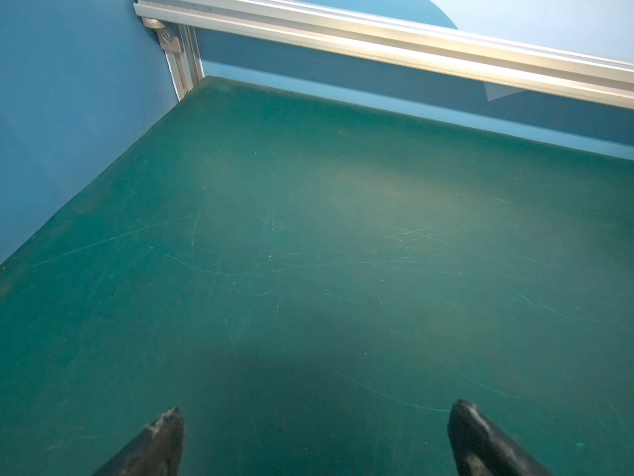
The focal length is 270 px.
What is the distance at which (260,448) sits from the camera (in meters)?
0.132

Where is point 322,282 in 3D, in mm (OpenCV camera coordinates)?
(4, 31, 193)

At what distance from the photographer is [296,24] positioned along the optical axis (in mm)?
299

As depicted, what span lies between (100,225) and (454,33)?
0.367 metres

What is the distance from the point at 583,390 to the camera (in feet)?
0.539

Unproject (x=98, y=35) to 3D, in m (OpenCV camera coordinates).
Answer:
(-0.211, -0.182, 0.268)

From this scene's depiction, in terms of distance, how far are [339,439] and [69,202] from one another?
0.857 ft

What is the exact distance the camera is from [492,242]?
232mm

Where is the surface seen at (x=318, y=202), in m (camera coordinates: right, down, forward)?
(0.002, -0.029, 0.242)

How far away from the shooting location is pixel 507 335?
0.182 meters

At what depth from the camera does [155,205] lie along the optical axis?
0.224 meters

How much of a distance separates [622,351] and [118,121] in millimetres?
489

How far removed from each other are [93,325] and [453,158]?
1.147ft

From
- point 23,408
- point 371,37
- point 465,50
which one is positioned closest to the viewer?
point 23,408

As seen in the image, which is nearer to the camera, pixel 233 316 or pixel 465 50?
pixel 233 316

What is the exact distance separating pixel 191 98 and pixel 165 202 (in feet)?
0.555

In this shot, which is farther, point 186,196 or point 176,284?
point 186,196

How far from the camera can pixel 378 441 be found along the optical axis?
0.138 m

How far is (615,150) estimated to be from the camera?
13.62 inches

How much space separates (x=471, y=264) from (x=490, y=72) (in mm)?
198

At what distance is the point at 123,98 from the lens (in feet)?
0.993

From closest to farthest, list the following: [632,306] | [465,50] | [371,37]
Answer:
[632,306]
[465,50]
[371,37]
